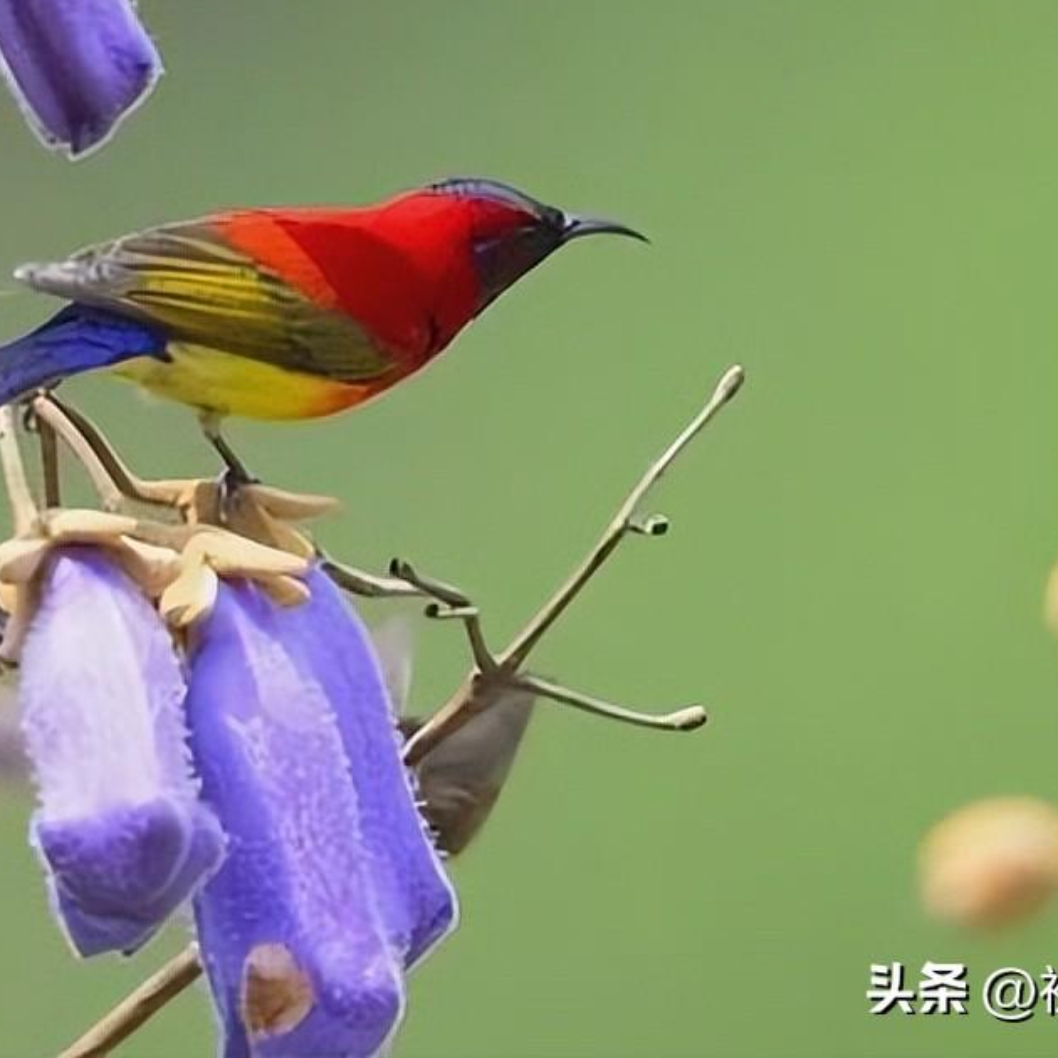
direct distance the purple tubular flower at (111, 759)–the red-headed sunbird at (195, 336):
7 cm
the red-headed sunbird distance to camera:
44 cm
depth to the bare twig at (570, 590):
46 cm
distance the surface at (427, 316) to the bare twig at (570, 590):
4 cm
